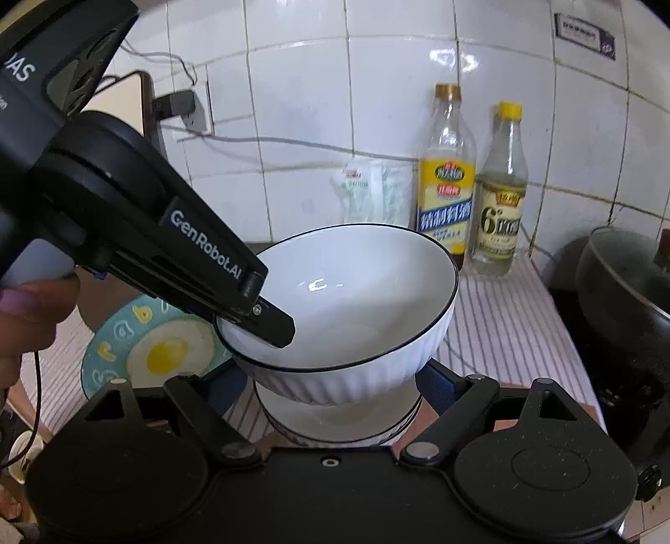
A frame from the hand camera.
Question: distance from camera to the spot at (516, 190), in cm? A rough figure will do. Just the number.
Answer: 34

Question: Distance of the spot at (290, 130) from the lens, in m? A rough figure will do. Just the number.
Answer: 0.43

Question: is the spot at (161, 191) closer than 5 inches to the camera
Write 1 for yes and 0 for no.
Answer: 1

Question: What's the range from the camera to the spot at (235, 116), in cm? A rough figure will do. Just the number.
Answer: 43

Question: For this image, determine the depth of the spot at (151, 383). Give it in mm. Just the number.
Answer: 264

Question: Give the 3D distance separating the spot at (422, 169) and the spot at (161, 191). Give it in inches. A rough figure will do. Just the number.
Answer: 14

